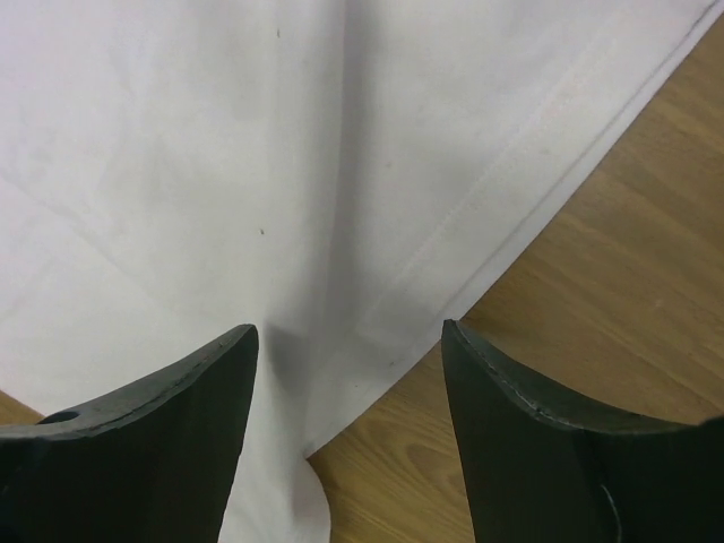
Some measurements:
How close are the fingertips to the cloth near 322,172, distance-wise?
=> 5.8cm
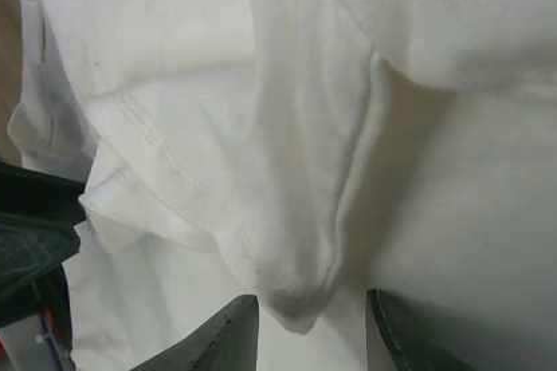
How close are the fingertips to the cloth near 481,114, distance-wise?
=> 7.3cm
